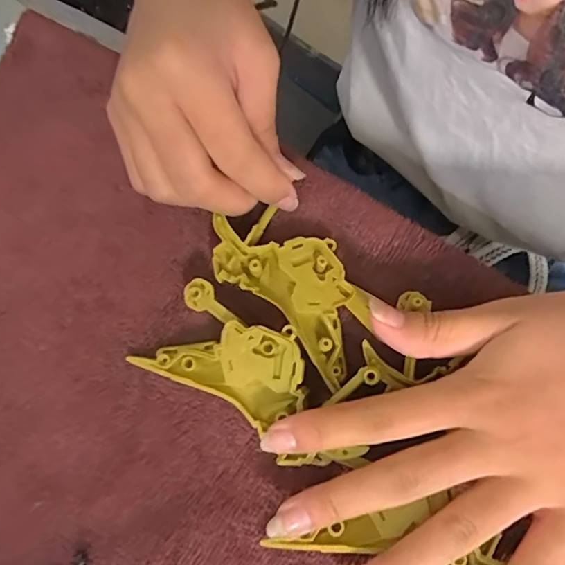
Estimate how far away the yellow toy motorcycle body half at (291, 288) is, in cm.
22.5
